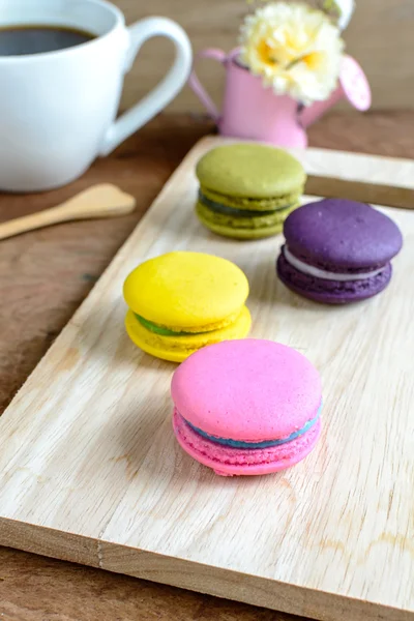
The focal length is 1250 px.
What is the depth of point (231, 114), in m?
0.560
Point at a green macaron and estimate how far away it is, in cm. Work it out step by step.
Pixel: (247, 189)
Opposite edges: (197, 201), (305, 176)
Span in pixels = √((305 − 197)² + (201 − 176)²) = 111 px
Actual span ≈ 4.4 cm
Depth = focal length × actual span ÷ span in pixels = 1250 × 4.4 ÷ 111 = 49.5 cm
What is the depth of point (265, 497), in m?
0.384
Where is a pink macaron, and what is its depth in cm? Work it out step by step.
Pixel: (246, 407)
Opposite edges: (174, 404), (321, 408)
Span in pixels = √((321 − 174)² + (408 − 404)²) = 147 px
Actual span ≈ 4.5 cm
Depth = focal length × actual span ÷ span in pixels = 1250 × 4.5 ÷ 147 = 38.3 cm
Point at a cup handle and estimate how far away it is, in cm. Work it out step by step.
Pixel: (160, 88)
Opposite edges: (107, 154), (175, 23)
Span in pixels = √((175 − 107)² + (154 − 23)²) = 148 px
Actual span ≈ 6.4 cm
Depth = focal length × actual span ÷ span in pixels = 1250 × 6.4 ÷ 148 = 54.1 cm
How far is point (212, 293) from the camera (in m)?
0.427
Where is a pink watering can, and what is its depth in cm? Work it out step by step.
Pixel: (270, 107)
Opposite edges: (202, 102), (370, 102)
Span in pixels = 370 − 202 = 168 px
Actual span ≈ 7.3 cm
Depth = focal length × actual span ÷ span in pixels = 1250 × 7.3 ÷ 168 = 54.3 cm
